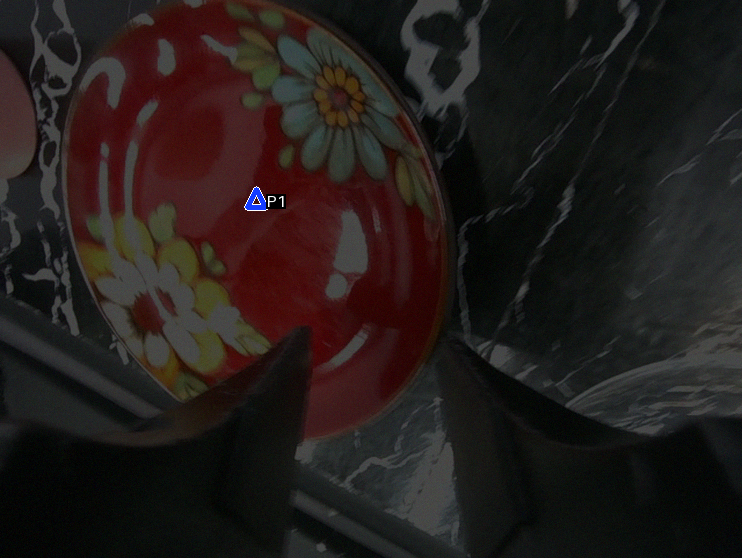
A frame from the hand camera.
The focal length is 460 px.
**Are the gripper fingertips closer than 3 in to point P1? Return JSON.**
{"result": true}

